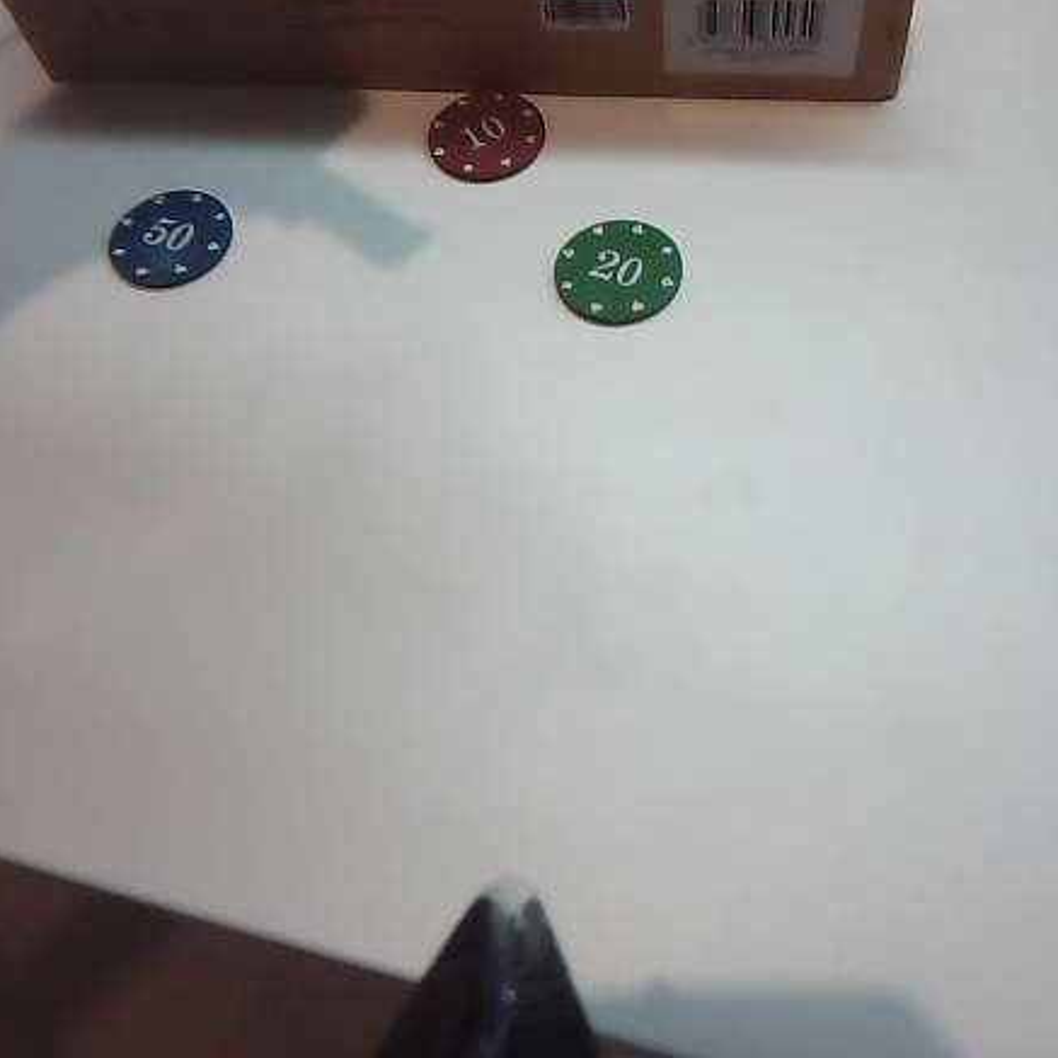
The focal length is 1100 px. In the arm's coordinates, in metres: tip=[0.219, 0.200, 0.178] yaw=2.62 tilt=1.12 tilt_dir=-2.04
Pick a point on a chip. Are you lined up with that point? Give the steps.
Chip: pixel (487, 134)
Spot straight below the gripper: below the picture
Error right in the picture ≈ -0.051 m
Error up in the picture ≈ 0.266 m
Picture right, in the arm's axes = (cos(yaw), sin(yaw)) = (cos(2.62), sin(2.62)) = (-0.867, 0.498)
Picture up, in the arm's axes = (-sin(yaw), cos(yaw)) = (-0.498, -0.867)
Move = error right × picture right + error up × picture up = -0.051 × (-0.867, 0.498) + 0.266 × (-0.498, -0.867) = (-0.088, -0.256) m
Target = tip + move = (0.219, 0.200) + (-0.088, -0.256) = (0.131, -0.056) m
Length of the move = √((-0.088)² + (-0.256)²) = 0.271 m
Lined up (within 0.02 m)? 0.271 ≥ 0.02, so no
